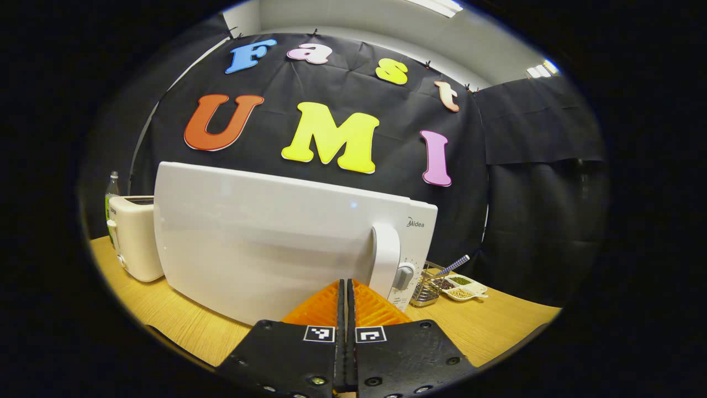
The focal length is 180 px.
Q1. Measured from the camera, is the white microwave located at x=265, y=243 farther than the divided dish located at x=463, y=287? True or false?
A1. False.

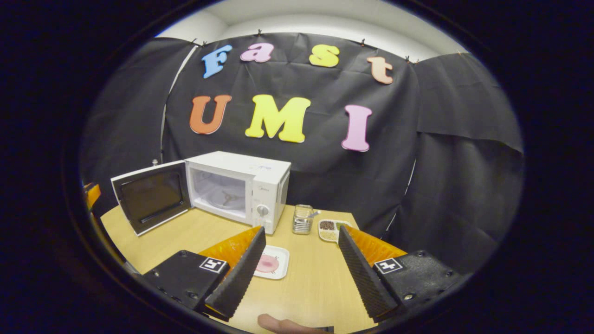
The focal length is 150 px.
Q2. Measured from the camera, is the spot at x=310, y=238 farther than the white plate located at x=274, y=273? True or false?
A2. True.

